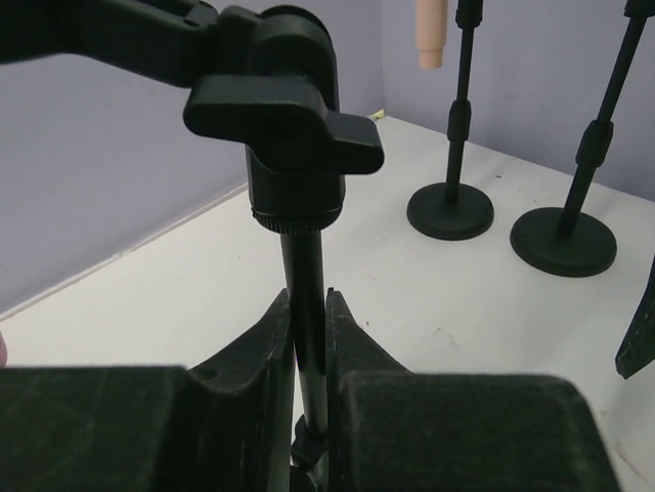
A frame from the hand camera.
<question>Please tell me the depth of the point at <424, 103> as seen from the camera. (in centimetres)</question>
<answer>~73.3 centimeters</answer>
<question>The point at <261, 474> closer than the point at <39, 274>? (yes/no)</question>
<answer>yes</answer>
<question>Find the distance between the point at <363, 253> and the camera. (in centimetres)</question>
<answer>~49.1 centimeters</answer>
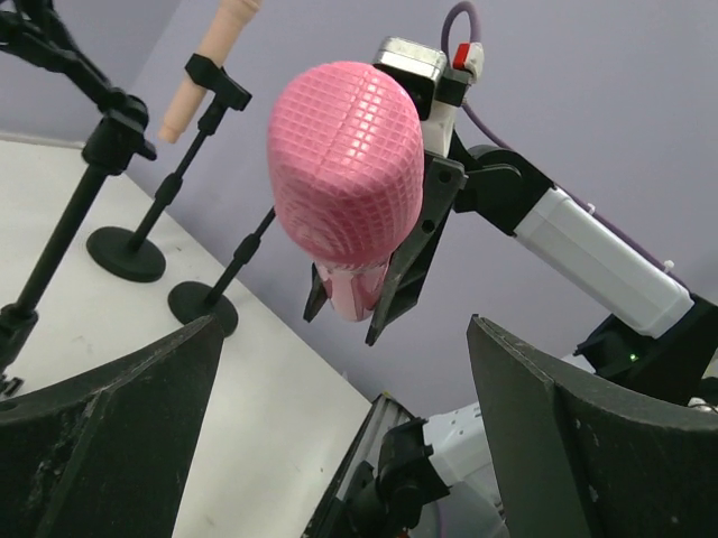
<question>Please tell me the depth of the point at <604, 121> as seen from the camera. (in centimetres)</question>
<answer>~66.0 centimeters</answer>
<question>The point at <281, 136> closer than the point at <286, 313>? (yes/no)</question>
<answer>yes</answer>
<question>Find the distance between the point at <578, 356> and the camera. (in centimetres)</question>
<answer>~47.3 centimeters</answer>
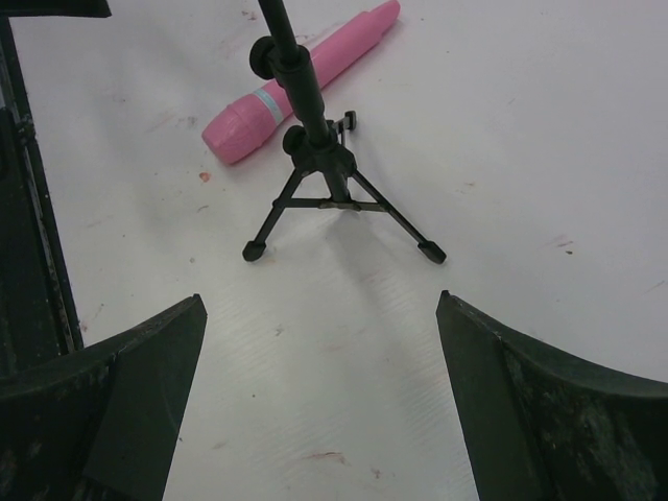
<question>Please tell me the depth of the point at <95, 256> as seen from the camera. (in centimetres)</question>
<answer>~38.8 centimeters</answer>
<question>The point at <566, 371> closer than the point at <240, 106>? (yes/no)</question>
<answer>yes</answer>
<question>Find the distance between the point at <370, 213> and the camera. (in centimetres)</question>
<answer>~35.0 centimeters</answer>
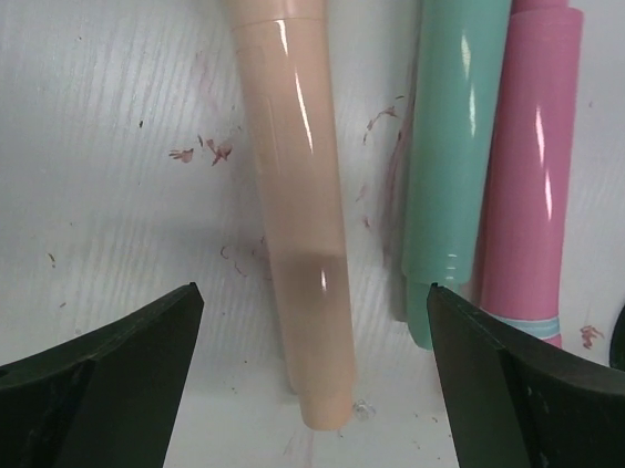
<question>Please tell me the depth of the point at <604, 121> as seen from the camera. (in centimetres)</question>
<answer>~21.7 centimeters</answer>
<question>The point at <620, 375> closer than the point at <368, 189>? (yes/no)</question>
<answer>yes</answer>
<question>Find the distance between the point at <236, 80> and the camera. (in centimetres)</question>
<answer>~18.3 centimeters</answer>
